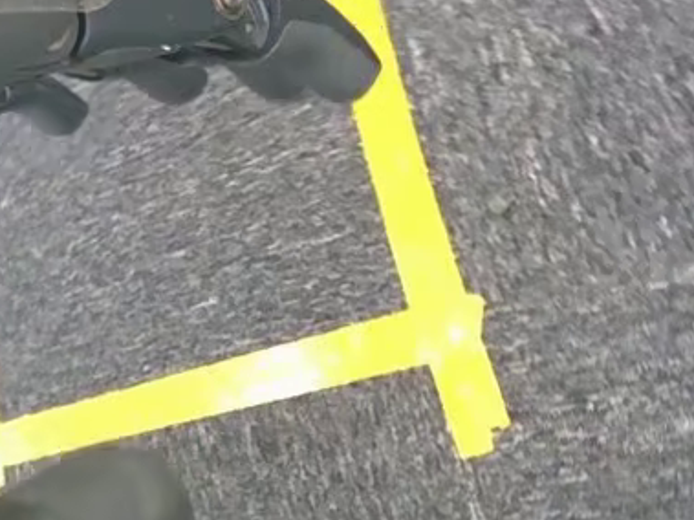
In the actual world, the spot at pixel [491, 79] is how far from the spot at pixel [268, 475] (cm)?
25.5 cm

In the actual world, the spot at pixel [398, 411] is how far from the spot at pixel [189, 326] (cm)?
13.8 cm

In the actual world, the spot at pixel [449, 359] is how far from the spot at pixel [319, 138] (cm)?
14.9 cm

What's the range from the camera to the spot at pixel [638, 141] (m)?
0.428 m from the camera.

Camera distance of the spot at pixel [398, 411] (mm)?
It's roughly 442 mm from the lens.

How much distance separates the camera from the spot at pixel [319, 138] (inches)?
The depth is 18.8 in.

